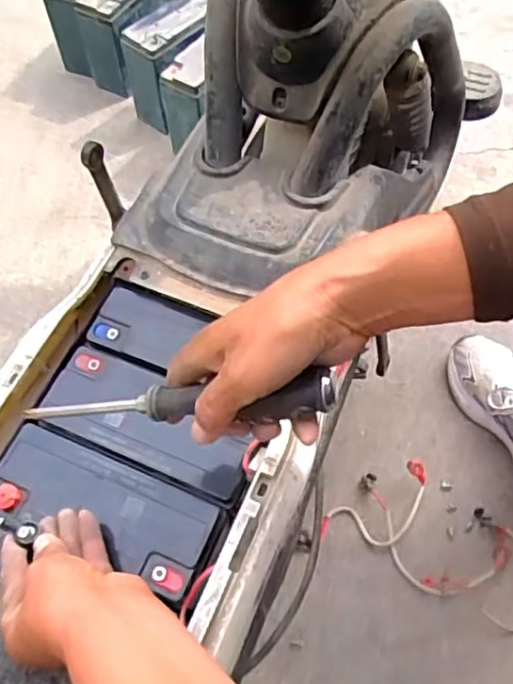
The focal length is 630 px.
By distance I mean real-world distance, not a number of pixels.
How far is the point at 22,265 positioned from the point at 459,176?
0.73 metres

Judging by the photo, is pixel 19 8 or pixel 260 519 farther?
pixel 19 8

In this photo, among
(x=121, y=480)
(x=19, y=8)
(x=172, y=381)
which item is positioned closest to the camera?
(x=172, y=381)

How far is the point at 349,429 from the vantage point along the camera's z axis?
2.722 ft

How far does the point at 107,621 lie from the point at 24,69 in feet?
3.57

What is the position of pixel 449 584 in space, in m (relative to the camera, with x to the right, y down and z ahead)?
(0.216, 0.270, 0.719)

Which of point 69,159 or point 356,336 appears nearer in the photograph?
point 356,336

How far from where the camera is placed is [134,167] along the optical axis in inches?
41.56

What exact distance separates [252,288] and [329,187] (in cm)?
11.4

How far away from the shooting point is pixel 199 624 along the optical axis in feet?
1.44

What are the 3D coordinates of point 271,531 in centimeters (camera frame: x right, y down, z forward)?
(1.1, 13.8, 47.1)

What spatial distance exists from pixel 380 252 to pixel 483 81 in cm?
56.7

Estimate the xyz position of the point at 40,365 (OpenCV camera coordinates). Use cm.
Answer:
(-18.6, 1.9, 55.3)

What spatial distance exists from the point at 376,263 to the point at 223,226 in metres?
0.25

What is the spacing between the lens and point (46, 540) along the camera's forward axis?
451mm

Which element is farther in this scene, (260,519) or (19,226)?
(19,226)

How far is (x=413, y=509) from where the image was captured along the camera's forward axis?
0.77 m

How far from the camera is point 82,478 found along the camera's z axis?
49.7 centimetres

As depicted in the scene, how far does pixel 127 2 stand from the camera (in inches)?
39.41

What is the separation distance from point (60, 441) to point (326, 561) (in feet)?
1.25

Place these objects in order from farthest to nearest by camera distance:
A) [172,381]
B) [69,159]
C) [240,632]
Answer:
1. [69,159]
2. [240,632]
3. [172,381]

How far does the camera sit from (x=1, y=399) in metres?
0.51

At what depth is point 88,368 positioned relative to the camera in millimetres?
539
